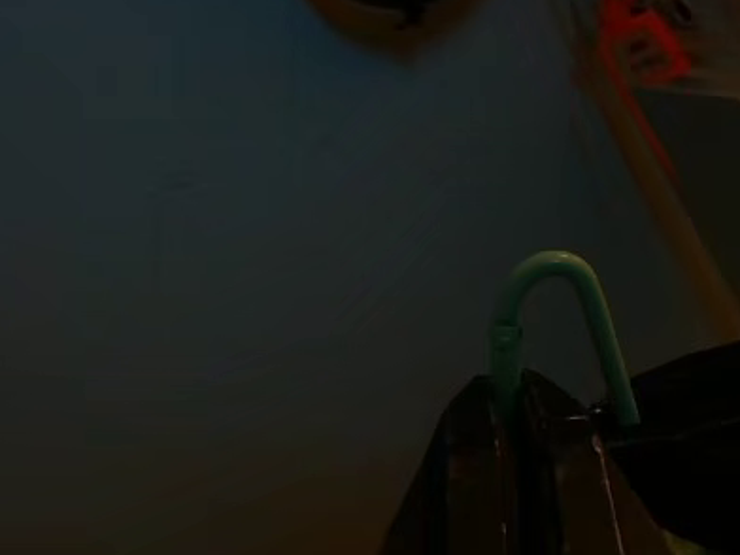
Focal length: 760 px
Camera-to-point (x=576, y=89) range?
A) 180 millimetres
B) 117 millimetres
A

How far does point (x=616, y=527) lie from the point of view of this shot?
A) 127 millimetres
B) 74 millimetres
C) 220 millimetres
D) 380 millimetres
B

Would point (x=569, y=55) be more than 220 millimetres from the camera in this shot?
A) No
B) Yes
A

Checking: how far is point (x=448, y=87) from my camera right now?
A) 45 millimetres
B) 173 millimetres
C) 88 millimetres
B

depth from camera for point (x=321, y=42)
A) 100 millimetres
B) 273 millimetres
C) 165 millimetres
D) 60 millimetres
C

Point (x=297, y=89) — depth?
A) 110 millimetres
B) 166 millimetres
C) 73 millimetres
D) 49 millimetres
B

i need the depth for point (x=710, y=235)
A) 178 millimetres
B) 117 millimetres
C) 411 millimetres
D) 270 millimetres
A

